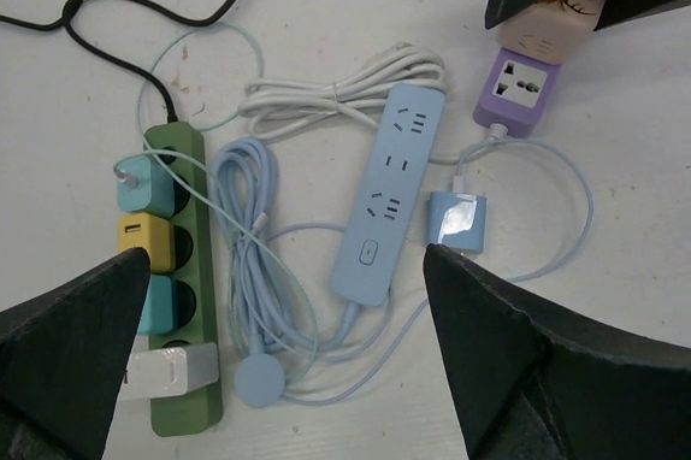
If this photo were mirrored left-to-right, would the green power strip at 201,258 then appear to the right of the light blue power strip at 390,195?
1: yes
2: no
1

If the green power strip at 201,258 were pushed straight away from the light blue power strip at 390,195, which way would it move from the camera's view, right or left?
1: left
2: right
1

